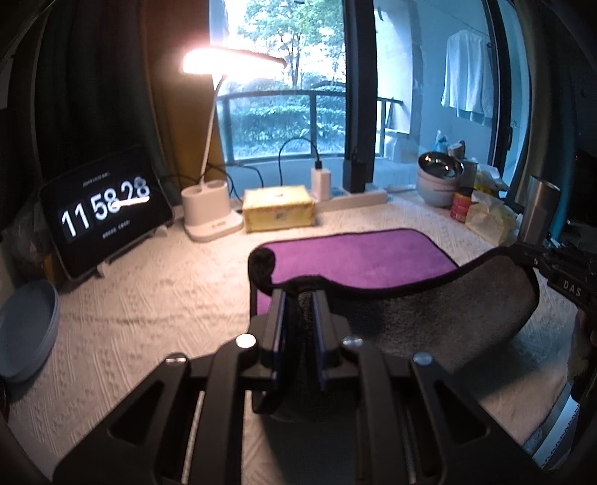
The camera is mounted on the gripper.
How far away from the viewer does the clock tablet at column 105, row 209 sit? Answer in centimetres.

Around 29.1 centimetres.

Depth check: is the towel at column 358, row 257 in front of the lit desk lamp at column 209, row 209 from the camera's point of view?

yes

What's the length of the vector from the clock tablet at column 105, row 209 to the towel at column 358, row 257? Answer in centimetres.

That's roughly 42.6 centimetres.

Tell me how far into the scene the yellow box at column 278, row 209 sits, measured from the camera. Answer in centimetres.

It's roughly 37.0 centimetres from the lens.

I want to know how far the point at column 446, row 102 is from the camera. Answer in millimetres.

Somewhere near 1329 millimetres.

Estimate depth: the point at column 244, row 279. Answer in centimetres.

Roughly 28.3 centimetres from the viewpoint.

